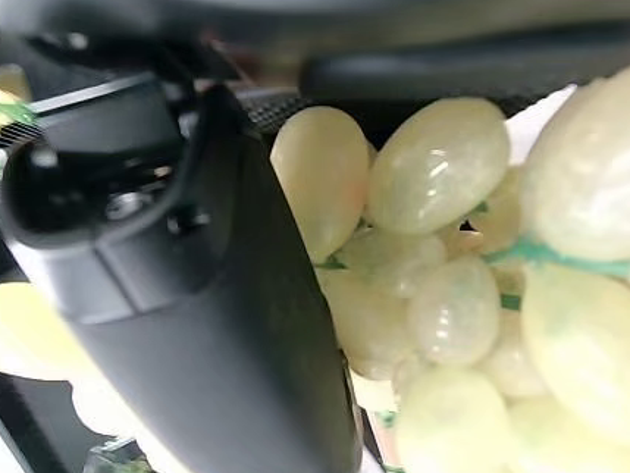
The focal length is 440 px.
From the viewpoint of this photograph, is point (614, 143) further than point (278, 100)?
No

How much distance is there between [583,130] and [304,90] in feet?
0.153

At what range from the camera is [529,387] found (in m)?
0.090

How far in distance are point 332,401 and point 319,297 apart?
2.1cm

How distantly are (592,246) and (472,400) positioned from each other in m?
0.039

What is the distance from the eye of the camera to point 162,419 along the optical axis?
7.0cm

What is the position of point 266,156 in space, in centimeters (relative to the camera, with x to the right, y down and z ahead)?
(-0.8, -1.3, 7.1)

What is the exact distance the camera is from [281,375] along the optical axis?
0.233 feet

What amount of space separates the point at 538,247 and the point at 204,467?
76 mm

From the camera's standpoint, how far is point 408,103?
0.101 m

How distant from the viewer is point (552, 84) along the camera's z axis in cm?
6.9

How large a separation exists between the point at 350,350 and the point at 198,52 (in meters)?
0.068

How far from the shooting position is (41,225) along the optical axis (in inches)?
2.25

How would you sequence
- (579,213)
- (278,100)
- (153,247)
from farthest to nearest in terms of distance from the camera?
1. (278,100)
2. (579,213)
3. (153,247)

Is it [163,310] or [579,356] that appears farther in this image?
[579,356]

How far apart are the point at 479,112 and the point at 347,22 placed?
4.6 centimetres

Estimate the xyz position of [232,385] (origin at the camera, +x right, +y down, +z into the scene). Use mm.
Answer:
(-13, 23, 67)

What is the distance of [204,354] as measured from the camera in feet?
0.208

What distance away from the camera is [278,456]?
7.7cm

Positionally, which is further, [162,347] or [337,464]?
[337,464]

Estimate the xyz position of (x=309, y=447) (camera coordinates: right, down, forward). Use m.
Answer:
(-0.001, 0.039, 0.080)

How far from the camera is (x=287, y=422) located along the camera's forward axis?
7.5 centimetres

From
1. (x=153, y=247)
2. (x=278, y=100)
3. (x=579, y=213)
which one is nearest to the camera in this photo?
(x=153, y=247)
